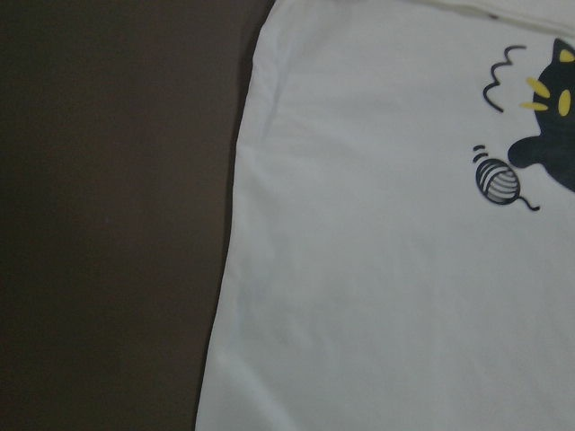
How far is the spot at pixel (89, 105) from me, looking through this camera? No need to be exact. 21 centimeters
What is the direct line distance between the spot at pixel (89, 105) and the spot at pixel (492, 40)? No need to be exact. 24 centimeters
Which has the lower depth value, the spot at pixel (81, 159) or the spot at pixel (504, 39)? the spot at pixel (81, 159)
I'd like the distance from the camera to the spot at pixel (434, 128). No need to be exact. 25 centimeters
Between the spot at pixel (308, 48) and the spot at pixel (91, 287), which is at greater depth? the spot at pixel (308, 48)
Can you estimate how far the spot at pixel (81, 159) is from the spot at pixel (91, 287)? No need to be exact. 6 centimeters
